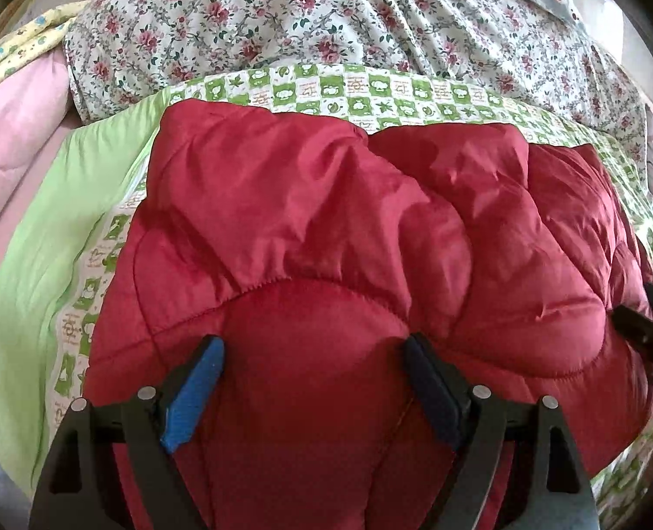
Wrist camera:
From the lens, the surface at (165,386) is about 6.7 centimetres away.
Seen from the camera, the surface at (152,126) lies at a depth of 37.1 centimetres.
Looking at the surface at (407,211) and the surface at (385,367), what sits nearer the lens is the surface at (385,367).
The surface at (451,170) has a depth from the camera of 15.0 centimetres.
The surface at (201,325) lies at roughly 10.7 centimetres from the camera.
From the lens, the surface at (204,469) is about 7.5 centimetres away.
